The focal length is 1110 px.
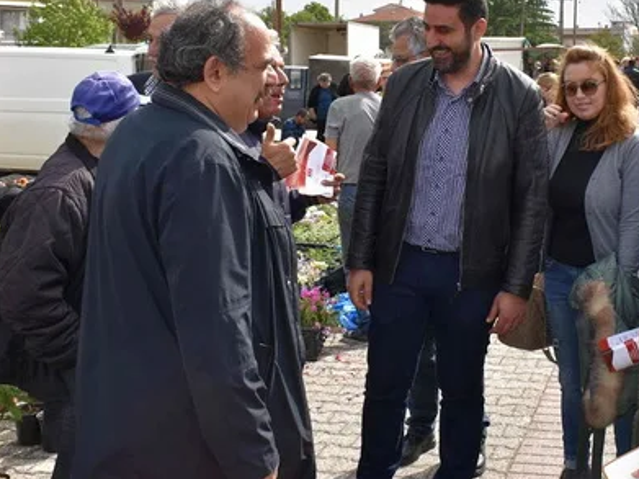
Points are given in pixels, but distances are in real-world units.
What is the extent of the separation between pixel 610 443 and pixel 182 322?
401 cm

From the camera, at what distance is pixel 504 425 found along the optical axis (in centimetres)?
611

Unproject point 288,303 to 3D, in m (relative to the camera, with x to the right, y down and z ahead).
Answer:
(-0.08, 0.16, 2.77)

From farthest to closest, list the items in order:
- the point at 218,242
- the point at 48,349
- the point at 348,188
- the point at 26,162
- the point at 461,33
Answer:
the point at 26,162
the point at 348,188
the point at 461,33
the point at 48,349
the point at 218,242

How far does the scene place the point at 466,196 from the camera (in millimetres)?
4253

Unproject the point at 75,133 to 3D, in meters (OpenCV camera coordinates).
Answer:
(-0.79, -0.35, 3.69)

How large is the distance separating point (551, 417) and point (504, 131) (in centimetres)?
252

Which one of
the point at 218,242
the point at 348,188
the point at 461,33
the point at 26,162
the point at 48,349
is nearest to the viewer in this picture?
the point at 218,242

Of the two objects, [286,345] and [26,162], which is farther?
[26,162]

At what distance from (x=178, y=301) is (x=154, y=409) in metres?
0.27

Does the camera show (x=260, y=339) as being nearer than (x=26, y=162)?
Yes

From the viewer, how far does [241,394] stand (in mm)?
2494

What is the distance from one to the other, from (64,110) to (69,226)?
12.7 m

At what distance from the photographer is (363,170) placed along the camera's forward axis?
4522 millimetres

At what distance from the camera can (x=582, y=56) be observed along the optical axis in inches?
183

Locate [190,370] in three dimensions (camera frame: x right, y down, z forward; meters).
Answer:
(-0.28, 0.29, 2.49)

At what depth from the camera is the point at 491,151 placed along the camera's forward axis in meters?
4.24

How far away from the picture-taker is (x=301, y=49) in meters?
27.5

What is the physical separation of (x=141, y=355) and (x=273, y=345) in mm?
316

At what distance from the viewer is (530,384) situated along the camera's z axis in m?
6.96

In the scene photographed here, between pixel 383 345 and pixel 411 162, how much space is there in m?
0.74

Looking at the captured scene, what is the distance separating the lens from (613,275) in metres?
4.45

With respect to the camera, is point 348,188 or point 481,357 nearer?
point 481,357
